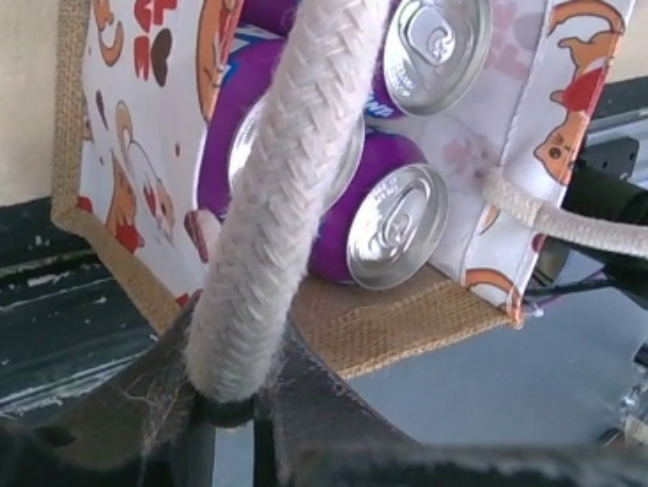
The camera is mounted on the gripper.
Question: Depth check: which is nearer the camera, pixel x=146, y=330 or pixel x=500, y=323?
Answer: Looks like pixel x=500, y=323.

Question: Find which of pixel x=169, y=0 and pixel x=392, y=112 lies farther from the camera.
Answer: Pixel x=392, y=112 is more distant.

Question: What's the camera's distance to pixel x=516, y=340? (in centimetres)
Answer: The depth is 62 cm.

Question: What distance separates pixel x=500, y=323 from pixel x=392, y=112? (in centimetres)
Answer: Best guess: 9 cm.

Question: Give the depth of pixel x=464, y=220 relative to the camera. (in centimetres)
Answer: Close to 29 cm.

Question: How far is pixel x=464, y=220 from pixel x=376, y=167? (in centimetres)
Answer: Roughly 5 cm in a straight line.

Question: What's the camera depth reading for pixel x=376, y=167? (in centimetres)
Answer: Roughly 25 cm.

